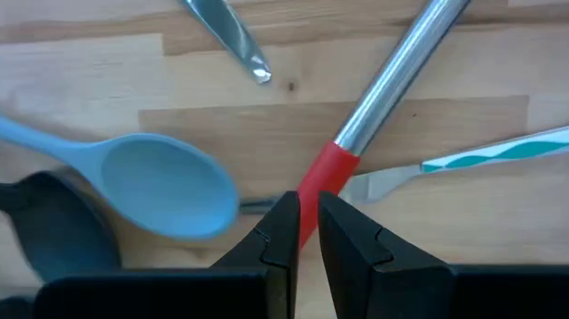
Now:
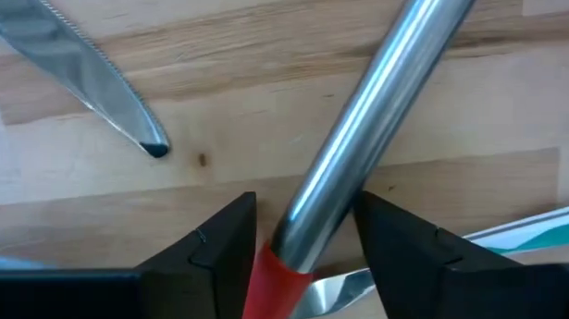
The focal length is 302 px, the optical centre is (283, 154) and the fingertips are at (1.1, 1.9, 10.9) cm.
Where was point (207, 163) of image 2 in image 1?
[294, 89]
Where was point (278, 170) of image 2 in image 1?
[341, 97]
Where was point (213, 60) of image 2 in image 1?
[307, 22]
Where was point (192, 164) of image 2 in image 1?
[284, 89]
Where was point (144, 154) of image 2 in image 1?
[253, 81]
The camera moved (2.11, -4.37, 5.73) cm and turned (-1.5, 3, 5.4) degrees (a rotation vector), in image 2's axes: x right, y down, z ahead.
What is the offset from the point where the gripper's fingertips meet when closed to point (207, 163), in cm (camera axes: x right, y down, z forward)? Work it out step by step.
In image 1: (294, 89)
Lens distortion: small
With the camera's turn undone = (294, 89) rotated by (1.5, -3, -5.4) degrees = (272, 81)
Shift in y = 81 - 163 = -82 px
Pixels from centre = 81 - 154 = -73 px
Depth = (focal length · move down - pixels from centre · move ahead) / shift = (302 · (-4.37) - (-73) · 5.73) / (-82) = (-1319.74 - (-418.29)) / (-82) = -901.45 / (-82) = 11.0 cm
Right of the camera = (x - centre x) · depth / focal length = (207 - 283) · 11.0 / 302 = -2.8 cm
Down from the camera = (y - centre y) · depth / focal length = (163 - 154) · 11.0 / 302 = 0.3 cm
From the fingertips = (right, down, depth) - fingertips = (-2.8, 0.3, 11.0) - (1.1, 1.9, 10.9) = (-3.9, -1.6, 0.1) cm
If I closed now, would that point be between the fingertips? maybe
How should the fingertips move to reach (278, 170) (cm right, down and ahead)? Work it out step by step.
In image 1: (341, 97)
Lens distortion: small
With the camera's turn undone = (341, 97) rotated by (1.5, -3, -5.4) degrees = (319, 85)
Shift in y = 85 - 170 = -85 px
Pixels from centre = 85 - 154 = -69 px
Depth = (focal length · move down - pixels from centre · move ahead) / shift = (302 · (-4.37) - (-69) · 5.73) / (-85) = (-1319.74 - (-395.37)) / (-85) = -924.37 / (-85) = 10.9 cm
Right of the camera = (x - centre x) · depth / focal length = (278 - 283) · 10.9 / 302 = -0.2 cm
Down from the camera = (y - centre y) · depth / focal length = (170 - 154) · 10.9 / 302 = 0.6 cm
From the fingertips = (right, down, depth) - fingertips = (-0.2, 0.6, 10.9) - (1.1, 1.9, 10.9) = (-1.3, -1.3, 0.0) cm
If I closed now, would that point be between the fingertips? maybe
